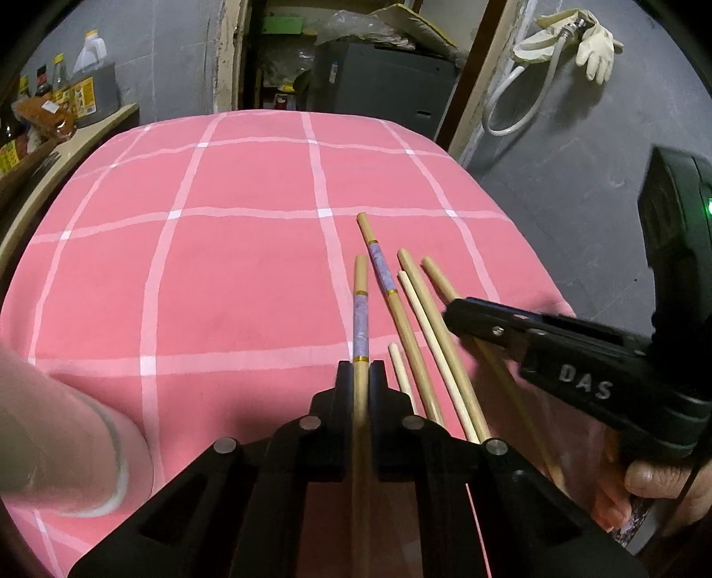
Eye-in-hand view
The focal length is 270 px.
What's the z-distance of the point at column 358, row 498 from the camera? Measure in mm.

Estimated at 92 mm.

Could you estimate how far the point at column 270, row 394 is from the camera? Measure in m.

It's roughly 0.113 m from the lens.

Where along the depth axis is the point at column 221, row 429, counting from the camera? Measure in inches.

3.9 in, roughly.

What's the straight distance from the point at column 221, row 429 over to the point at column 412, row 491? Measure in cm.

roughly 8.9 cm

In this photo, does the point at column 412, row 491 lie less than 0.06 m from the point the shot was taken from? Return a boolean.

False

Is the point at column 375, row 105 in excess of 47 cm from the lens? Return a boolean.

True

